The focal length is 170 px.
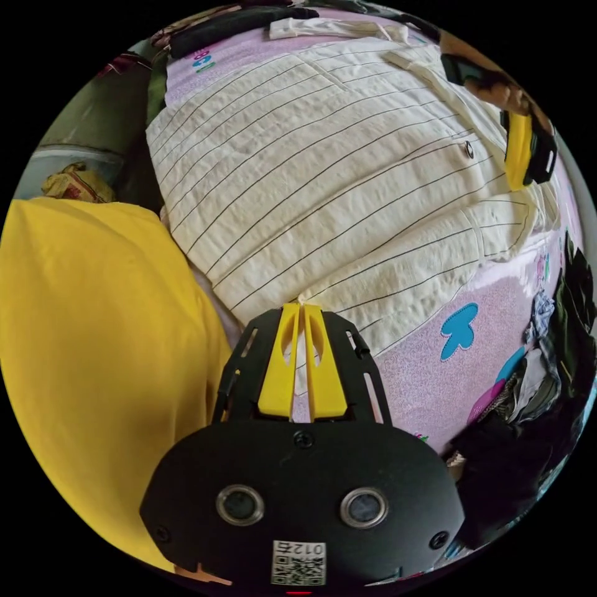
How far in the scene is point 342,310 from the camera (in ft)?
0.466

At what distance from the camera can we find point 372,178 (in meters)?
0.113

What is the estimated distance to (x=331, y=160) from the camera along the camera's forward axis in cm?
11.2

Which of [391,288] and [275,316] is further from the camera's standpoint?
[391,288]

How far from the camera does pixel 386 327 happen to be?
13.7 centimetres

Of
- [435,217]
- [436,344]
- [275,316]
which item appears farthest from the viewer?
[436,344]

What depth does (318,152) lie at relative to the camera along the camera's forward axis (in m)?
0.111

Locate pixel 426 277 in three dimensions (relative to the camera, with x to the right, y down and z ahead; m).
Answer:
(0.105, -0.021, 0.120)

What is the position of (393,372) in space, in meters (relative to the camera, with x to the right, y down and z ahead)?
(0.109, 0.080, 0.176)

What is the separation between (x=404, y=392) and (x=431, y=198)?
0.735ft

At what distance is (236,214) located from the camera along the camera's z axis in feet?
0.427

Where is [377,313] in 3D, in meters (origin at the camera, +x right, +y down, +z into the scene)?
(0.064, 0.008, 0.136)

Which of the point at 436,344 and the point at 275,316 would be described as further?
the point at 436,344

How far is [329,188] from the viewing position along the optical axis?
0.396 ft

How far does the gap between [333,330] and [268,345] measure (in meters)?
0.035

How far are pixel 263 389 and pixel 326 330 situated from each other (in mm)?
45

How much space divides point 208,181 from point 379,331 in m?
0.207

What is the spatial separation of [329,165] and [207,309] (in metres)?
0.163

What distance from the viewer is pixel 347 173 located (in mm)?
115

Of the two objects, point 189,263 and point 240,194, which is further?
point 189,263

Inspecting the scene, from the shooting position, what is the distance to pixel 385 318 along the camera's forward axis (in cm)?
13.6

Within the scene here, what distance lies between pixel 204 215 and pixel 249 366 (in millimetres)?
136

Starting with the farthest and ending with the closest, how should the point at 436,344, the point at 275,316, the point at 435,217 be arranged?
the point at 436,344
the point at 435,217
the point at 275,316
